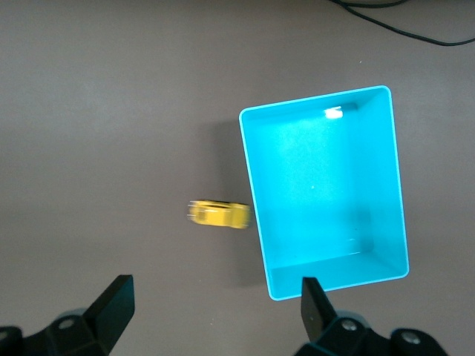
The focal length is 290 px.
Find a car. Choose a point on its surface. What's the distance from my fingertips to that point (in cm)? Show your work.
Where the fingertips would meet: pixel (220, 283), depth ≈ 16.4 cm
Car: pixel (217, 215), depth ≈ 53.0 cm
Ahead = object depth − fingertip depth = 53.0 − 16.4 = 36.6 cm
Right of the fingertips ≈ -2.9 cm
Down from the fingertips ≈ 0.7 cm
Straight-line distance = √(ahead² + right² + down²) = √(36.6² + (-2.9)² + 0.7²) = 36.7 cm
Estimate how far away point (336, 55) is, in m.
0.533
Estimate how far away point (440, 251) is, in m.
0.581
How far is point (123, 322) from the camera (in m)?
0.137
